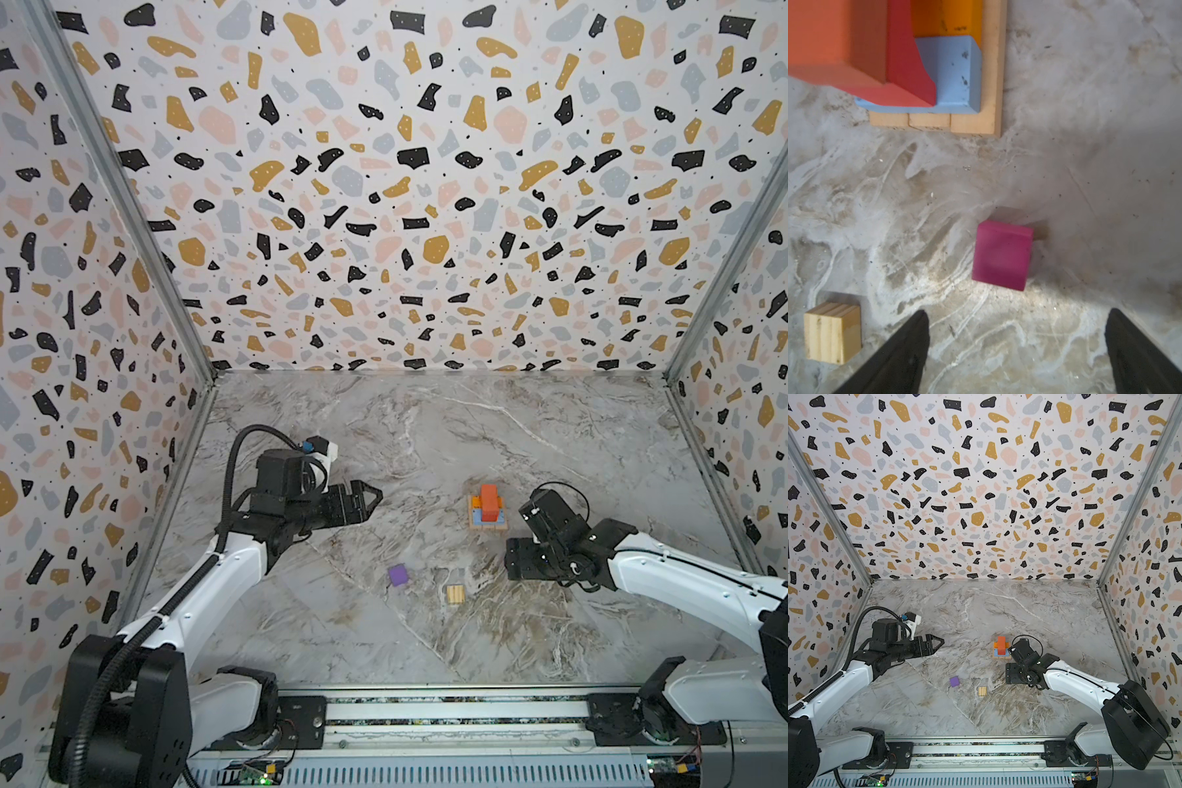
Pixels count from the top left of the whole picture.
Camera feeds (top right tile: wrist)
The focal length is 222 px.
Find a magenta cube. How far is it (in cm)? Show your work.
Location: (1002, 253)
Endpoints: (974, 250), (1030, 259)
Apparent size = √((1030 − 974)² + (259 − 250)²) = 57 px
Actual size ≈ 3.0 cm
Distance = focal length × actual size / apparent size = 222 × 3.0 / 57 = 11.7 cm
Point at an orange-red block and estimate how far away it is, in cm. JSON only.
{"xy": [820, 37], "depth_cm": 5.8}
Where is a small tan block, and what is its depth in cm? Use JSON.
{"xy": [831, 332], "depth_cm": 14.1}
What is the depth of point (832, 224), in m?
0.152
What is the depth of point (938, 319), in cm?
14.4
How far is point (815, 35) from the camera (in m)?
0.058
